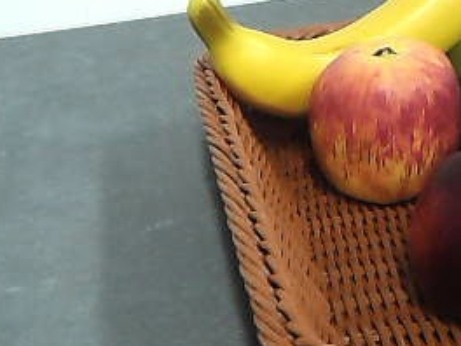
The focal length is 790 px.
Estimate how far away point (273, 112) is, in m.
0.41
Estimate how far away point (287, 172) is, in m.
0.41
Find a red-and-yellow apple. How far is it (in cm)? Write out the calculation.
Position in the image: (385, 103)
Opposite edges: (384, 39), (384, 203)
Span in the image = 203 - 39 = 164 px
Actual span ≈ 7.5 cm
Depth = focal length · actual span / span in the image = 790 · 7.5 / 164 = 36.1 cm
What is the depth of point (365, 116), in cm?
34.4
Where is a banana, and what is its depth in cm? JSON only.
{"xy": [446, 0], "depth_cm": 39.7}
